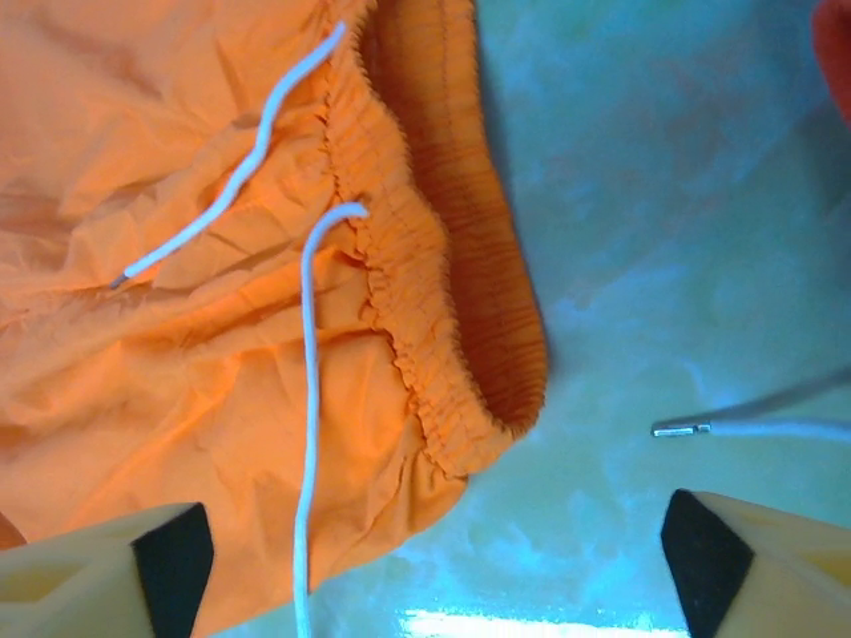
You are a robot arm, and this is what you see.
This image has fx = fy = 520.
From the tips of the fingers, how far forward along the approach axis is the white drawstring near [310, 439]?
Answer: About 0.097m.
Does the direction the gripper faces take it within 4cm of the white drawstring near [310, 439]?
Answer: No.
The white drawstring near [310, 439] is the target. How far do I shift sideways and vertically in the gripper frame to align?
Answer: 0.049m left; 0.056m down.
